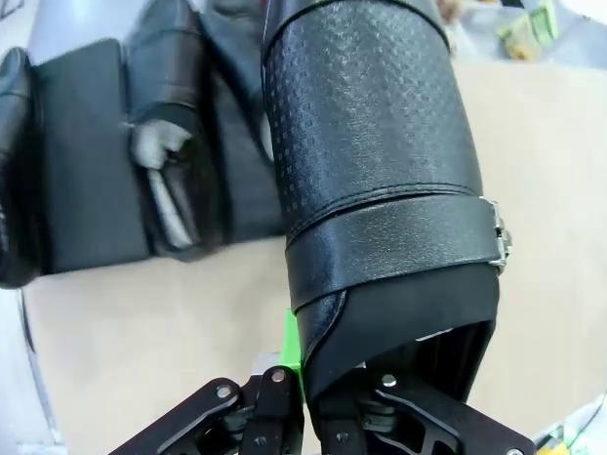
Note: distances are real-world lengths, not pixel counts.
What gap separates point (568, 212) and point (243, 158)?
491mm

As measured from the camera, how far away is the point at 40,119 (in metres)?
0.314

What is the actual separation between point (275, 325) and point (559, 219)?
0.450 meters

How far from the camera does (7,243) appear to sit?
25.7 cm

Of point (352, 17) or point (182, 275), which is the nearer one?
point (352, 17)

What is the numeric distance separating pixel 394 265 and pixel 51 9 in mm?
2352

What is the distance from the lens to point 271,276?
1.371ft

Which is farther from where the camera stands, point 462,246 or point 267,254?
point 267,254

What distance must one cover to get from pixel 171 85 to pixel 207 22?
0.093 m

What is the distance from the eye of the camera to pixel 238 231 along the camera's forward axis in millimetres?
361

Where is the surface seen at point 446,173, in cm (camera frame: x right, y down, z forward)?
(4.1, -1.6, 9.6)

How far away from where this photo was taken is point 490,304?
0.092 metres

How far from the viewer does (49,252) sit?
340 mm

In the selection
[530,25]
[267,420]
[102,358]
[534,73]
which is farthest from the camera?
[530,25]

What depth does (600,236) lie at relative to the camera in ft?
1.478

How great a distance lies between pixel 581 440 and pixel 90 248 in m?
0.991

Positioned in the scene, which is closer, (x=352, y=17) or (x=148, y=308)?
(x=352, y=17)

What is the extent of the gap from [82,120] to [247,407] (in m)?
0.365

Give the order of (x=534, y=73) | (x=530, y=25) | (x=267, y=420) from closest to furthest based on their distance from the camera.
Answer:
(x=267, y=420) → (x=534, y=73) → (x=530, y=25)

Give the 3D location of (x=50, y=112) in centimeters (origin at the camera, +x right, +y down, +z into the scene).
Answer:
(-29.1, -13.3, 31.8)

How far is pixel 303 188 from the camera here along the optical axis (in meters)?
0.106

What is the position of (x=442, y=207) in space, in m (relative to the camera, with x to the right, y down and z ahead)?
(0.038, -0.006, 0.092)

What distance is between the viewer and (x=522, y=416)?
412 mm
